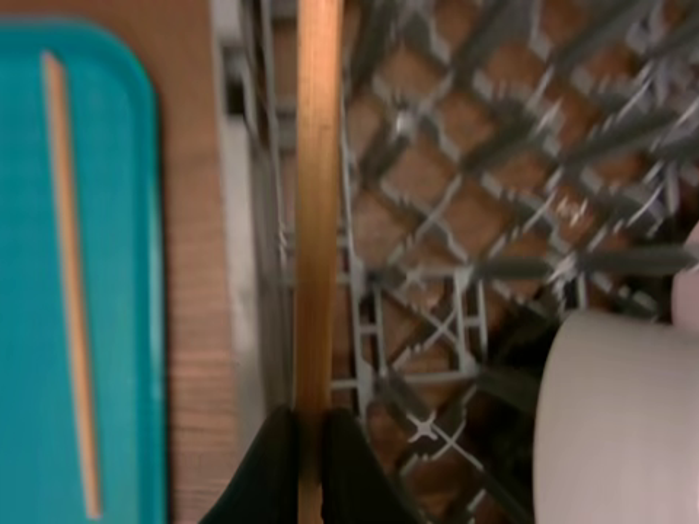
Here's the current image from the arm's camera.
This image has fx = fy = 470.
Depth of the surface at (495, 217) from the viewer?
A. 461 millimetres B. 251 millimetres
B.
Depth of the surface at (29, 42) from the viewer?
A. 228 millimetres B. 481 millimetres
A.
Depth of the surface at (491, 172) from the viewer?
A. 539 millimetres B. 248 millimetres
B.
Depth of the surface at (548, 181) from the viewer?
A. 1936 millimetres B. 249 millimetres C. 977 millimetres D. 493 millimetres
B.
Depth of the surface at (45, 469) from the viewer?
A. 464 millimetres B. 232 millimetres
B.
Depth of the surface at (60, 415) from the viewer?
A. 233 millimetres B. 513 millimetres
A.
